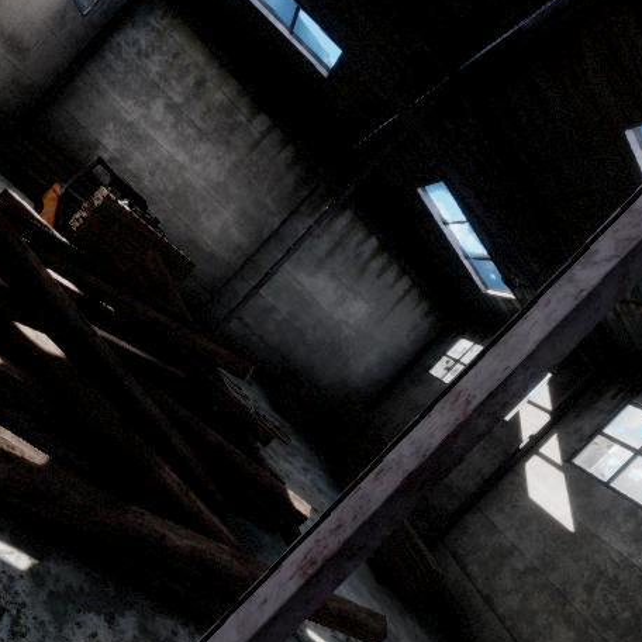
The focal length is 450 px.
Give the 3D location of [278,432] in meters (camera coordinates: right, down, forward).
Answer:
(-1.21, 3.23, 12.60)

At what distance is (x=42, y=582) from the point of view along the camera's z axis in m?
3.36

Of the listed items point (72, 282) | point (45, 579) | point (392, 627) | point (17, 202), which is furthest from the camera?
point (392, 627)

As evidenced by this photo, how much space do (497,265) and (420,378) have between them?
5.98 m

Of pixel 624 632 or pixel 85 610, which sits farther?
pixel 624 632

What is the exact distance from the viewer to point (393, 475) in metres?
1.72

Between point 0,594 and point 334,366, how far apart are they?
52.2 ft

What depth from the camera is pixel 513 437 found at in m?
12.3

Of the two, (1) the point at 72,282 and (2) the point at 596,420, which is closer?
(1) the point at 72,282

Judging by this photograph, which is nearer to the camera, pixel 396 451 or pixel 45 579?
pixel 396 451

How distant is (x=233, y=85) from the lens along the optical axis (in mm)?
16344

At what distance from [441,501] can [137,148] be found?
49.4 ft

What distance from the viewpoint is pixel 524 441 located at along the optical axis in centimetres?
1155

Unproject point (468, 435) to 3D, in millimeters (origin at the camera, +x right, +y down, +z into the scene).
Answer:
(549, 432, 1634)

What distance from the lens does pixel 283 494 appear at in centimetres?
587

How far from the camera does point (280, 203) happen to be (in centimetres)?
1726

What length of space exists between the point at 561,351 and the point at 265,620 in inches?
59.9

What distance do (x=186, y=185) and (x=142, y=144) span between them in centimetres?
183

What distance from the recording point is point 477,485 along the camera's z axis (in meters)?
11.9

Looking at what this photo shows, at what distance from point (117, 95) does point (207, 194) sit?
13.2 feet

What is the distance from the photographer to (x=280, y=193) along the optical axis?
17.2 m

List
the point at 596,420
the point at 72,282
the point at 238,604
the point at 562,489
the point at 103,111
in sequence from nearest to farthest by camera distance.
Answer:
the point at 238,604, the point at 72,282, the point at 562,489, the point at 596,420, the point at 103,111

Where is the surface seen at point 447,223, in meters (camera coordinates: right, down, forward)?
(4.15, -3.13, 15.13)
